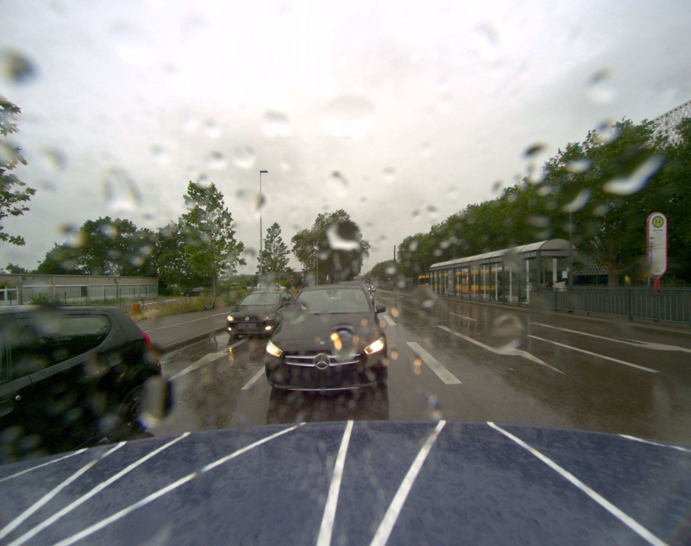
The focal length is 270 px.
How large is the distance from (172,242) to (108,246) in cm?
1250

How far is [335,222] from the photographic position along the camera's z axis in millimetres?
62935

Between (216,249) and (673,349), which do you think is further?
(216,249)

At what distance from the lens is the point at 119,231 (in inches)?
2275

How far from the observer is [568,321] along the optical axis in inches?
371

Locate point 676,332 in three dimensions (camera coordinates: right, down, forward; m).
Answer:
(8.49, 1.53, 6.75)

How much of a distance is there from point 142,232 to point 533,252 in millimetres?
73201

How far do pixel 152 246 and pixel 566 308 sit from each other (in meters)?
70.1

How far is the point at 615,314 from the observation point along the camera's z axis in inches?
327

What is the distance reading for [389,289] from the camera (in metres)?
54.8

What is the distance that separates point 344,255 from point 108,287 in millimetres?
41010

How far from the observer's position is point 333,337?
3712 millimetres

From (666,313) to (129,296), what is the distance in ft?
206

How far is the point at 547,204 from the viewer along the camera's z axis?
34896 mm

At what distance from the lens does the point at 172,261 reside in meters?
56.7

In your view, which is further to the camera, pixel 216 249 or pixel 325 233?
pixel 325 233

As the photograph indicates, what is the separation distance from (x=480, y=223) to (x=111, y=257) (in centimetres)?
7278

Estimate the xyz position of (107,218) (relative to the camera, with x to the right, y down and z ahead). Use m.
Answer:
(-49.98, -11.33, 59.08)

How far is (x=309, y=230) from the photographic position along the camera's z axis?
225 feet

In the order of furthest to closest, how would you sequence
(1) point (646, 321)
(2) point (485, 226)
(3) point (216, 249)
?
(2) point (485, 226) → (3) point (216, 249) → (1) point (646, 321)

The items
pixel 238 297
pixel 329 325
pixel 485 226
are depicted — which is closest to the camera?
pixel 329 325

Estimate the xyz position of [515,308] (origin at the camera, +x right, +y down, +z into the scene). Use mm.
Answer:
(8601, 1802, 13479)

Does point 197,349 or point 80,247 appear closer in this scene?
point 197,349
